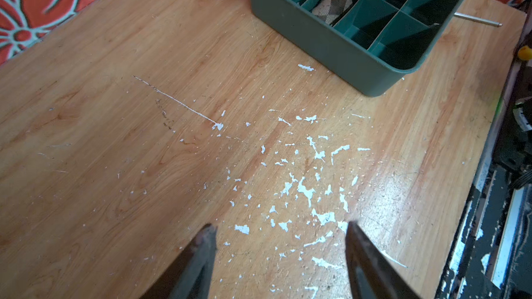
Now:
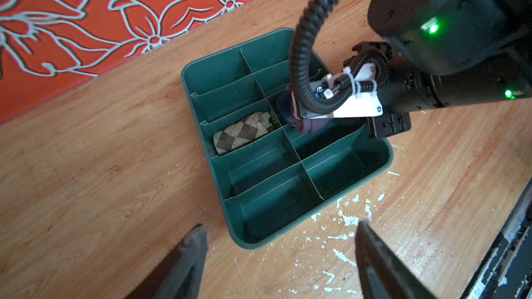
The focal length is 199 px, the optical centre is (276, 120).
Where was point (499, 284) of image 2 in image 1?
[477, 237]
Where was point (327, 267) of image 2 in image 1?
[309, 281]
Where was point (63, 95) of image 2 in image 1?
out of view
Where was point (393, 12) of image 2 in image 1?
moved
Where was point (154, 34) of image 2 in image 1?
[17, 26]
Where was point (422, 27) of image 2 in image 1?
out of view
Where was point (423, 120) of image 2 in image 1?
hidden
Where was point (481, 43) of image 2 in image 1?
moved
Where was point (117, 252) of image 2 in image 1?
out of view
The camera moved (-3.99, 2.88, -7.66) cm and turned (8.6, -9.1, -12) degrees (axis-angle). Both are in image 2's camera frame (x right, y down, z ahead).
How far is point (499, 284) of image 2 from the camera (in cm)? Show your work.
Match in image 1: (477, 237)
Lens distortion: small, but non-square pixels can throw off triangulation
Estimated depth ~ 26.9 cm
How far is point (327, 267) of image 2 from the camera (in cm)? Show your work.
Match in image 1: (309, 281)
Lens distortion: small, but non-square pixels can throw off triangulation
Estimated depth ~ 27.9 cm
